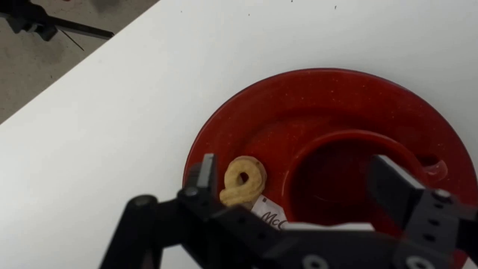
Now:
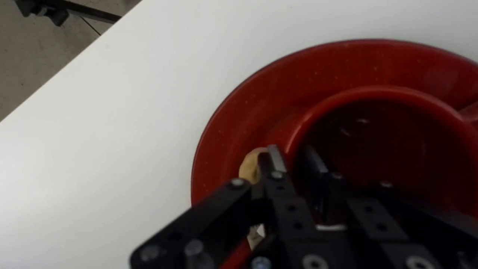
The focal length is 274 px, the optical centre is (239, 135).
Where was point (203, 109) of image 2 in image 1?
[194, 115]
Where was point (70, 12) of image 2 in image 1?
[58, 28]
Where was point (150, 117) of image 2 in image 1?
[145, 124]
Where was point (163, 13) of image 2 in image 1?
[155, 31]
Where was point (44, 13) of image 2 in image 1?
[35, 30]
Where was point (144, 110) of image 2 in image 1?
[139, 118]
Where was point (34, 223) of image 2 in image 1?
[27, 232]
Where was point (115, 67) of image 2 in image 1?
[110, 79]
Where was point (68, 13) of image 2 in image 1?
[56, 29]
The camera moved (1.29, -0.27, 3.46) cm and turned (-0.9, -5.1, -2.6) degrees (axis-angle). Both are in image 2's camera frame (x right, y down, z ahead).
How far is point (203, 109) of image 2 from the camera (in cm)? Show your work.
In image 1: (194, 115)
Lens distortion: small
With the camera's turn undone = (194, 115) rotated by (0.9, 5.1, 2.6) degrees = (220, 109)
Shift in x = 220 - 203 = 17 px
Pixels from centre = 220 - 239 = -19 px
Depth = (focal length * move right - pixels from centre * move ahead) / shift = (274 * 1.29 - (-19) * 3.46) / 17 = (353.46 - (-65.74)) / 17 = 419.2 / 17 = 24.7 cm
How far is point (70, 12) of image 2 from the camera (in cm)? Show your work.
In image 1: (58, 28)
Lens distortion: small
With the camera's turn undone = (58, 28) rotated by (0.9, 5.1, 2.6) degrees = (95, 21)
Shift in x = 95 - 70 = 25 px
Pixels from centre = 95 - 239 = -144 px
Depth = (focal length * move right - pixels from centre * move ahead) / shift = (274 * 1.29 - (-144) * 3.46) / 25 = (353.46 - (-498.24)) / 25 = 851.7 / 25 = 34.1 cm
